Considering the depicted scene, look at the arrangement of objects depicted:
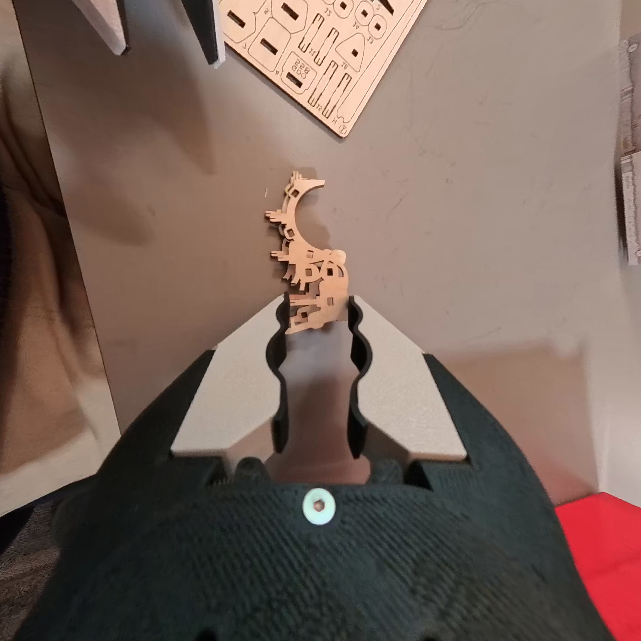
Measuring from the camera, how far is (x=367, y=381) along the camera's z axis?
8.2 centimetres

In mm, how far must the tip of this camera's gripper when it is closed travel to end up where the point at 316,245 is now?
32

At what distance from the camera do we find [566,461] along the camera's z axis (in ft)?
0.74

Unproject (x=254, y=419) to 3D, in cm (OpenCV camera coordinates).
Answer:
(-1.7, 2.6, 7.0)

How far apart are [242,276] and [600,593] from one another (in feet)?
0.89

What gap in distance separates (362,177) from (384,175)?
15 mm

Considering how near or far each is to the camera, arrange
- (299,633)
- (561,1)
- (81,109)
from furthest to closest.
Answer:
1. (561,1)
2. (81,109)
3. (299,633)

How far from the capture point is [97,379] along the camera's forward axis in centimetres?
21.0

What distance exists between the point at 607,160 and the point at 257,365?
0.32 meters

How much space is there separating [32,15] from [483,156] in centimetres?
25.5

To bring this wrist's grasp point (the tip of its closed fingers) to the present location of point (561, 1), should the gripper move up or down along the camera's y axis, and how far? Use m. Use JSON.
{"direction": "up", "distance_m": 0.220}

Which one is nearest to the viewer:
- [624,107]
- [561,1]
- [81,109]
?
[81,109]

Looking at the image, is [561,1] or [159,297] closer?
[159,297]

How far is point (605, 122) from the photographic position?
0.708 ft

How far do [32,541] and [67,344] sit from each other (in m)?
1.04

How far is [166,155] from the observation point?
13.9cm

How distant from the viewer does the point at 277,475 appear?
0.16m

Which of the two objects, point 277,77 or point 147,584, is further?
point 277,77

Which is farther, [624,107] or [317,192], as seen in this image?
[624,107]

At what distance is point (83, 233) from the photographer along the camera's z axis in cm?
13.1

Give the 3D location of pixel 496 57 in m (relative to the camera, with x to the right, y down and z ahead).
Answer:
(0.122, -0.182, 0.186)

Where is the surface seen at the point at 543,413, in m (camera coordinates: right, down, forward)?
(0.180, 0.075, 0.217)

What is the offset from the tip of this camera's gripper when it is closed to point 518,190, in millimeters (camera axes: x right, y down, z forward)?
(147, -82, 46)

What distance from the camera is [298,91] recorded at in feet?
0.50

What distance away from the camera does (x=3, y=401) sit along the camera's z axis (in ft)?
0.61

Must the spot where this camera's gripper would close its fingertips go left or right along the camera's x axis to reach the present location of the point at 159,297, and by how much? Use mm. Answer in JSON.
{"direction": "left", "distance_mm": 85}

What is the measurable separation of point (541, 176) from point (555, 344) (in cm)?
13.0
